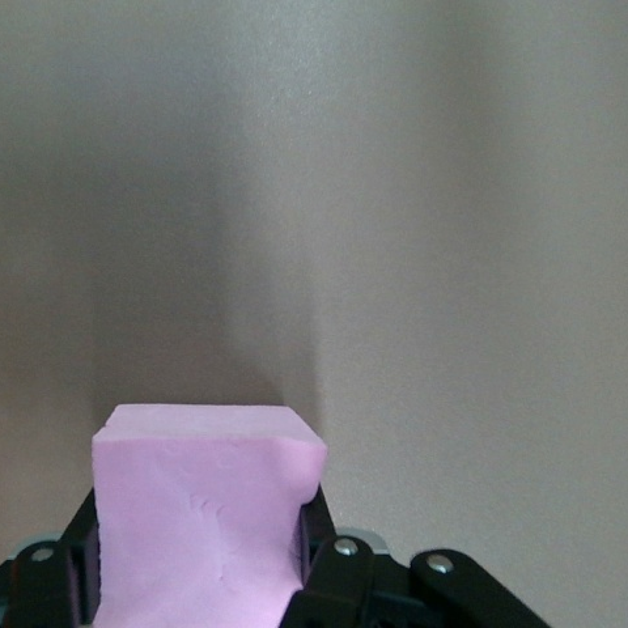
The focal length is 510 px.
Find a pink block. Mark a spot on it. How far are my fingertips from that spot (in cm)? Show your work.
Where the fingertips would meet: at (207, 500), depth ≈ 16.4 cm
Pink block: at (204, 484), depth ≈ 13.0 cm
Ahead = object depth - fingertip depth = 13.0 - 16.4 = -3.4 cm
Right of the fingertips ≈ 0.1 cm
Down from the fingertips ≈ -1.6 cm
Distance = √(ahead² + right² + down²) = √((-3.4)² + 0.1² + (-1.6)²) = 3.8 cm
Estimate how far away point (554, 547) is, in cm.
19.5
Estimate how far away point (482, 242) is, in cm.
21.0
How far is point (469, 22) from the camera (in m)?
0.22
